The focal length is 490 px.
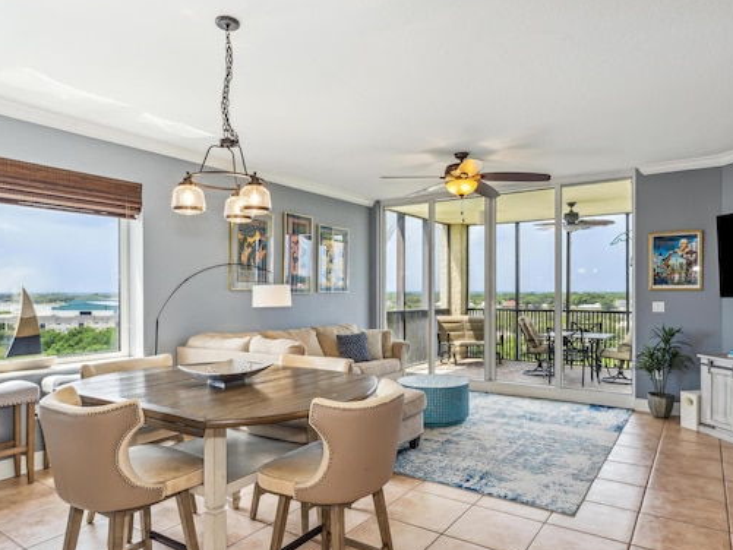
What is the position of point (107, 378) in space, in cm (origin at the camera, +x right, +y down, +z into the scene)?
(-139, 55, 264)

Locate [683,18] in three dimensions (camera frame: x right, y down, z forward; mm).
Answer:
(1526, -1232, 2394)

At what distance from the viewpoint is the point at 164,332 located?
448cm

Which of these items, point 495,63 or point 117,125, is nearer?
point 495,63

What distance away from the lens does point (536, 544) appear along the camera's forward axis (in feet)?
8.33

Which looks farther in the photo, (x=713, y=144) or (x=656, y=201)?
(x=656, y=201)

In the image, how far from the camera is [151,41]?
2.61 metres

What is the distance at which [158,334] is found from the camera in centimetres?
442

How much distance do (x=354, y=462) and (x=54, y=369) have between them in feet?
9.65

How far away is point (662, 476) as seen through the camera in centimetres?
347

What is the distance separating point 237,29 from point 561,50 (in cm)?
173

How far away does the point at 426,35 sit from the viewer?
257 centimetres

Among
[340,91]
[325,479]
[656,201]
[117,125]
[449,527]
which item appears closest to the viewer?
[325,479]

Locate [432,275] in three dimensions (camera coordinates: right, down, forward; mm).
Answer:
(923, 15, 6914)

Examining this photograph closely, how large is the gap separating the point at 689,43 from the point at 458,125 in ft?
5.33

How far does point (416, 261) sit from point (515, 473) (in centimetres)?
406

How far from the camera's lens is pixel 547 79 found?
310 cm

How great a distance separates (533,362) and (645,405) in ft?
5.21

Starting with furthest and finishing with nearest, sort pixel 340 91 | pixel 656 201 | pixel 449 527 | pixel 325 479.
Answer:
pixel 656 201
pixel 340 91
pixel 449 527
pixel 325 479

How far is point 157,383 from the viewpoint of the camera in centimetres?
248

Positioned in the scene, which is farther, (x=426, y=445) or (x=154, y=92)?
(x=426, y=445)

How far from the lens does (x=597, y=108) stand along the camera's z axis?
3.61m

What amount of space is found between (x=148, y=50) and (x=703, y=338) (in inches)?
217
